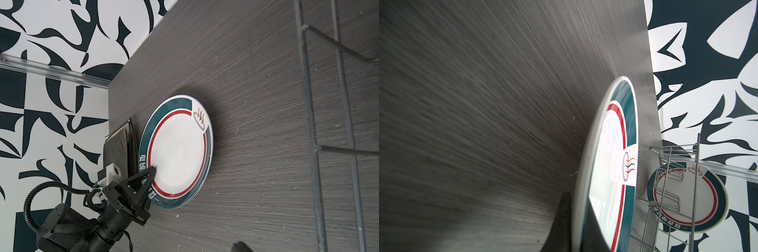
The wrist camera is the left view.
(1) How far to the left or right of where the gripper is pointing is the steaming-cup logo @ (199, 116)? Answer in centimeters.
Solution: For the steaming-cup logo @ (199, 116): 7.0 cm right.
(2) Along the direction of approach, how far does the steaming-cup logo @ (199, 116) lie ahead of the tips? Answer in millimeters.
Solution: It's 259 mm.
